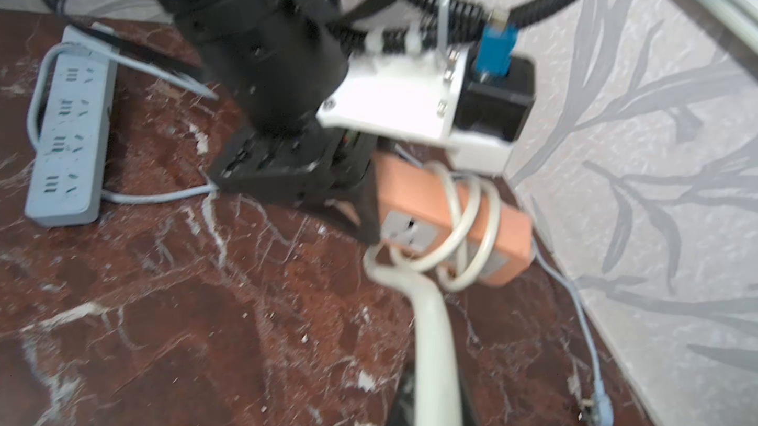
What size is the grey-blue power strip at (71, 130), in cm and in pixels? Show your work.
Actual span ≈ 18.5 cm
Edges: (60, 226), (81, 55)
Apparent span = √((81 - 60)² + (226 - 55)²) = 172 px
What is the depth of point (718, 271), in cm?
46.1
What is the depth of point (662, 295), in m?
0.516
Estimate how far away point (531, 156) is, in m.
0.662
